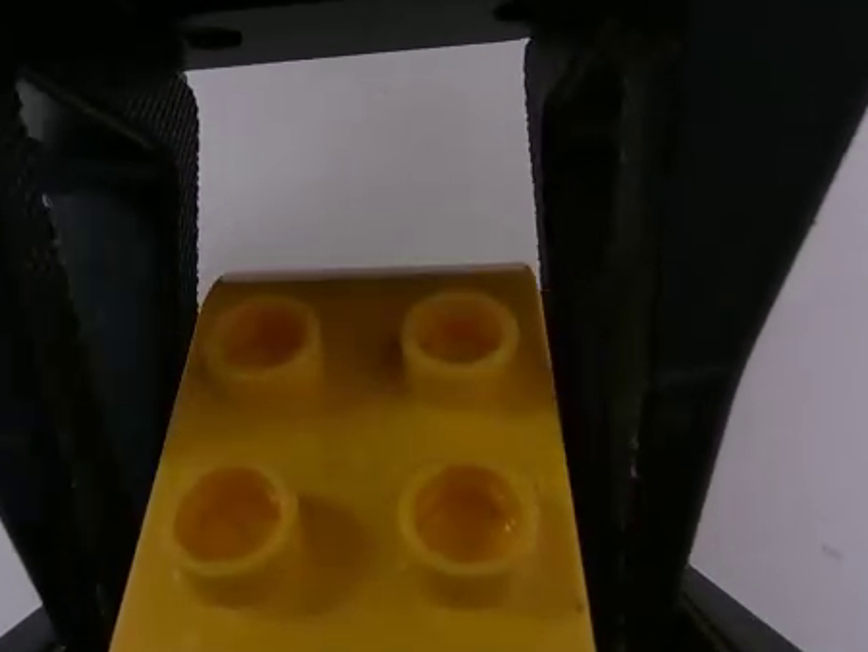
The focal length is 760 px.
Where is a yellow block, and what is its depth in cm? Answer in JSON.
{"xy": [357, 595], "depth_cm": 5.3}
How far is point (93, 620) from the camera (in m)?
0.067
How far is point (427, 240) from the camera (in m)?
0.163
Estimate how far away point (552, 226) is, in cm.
8.6
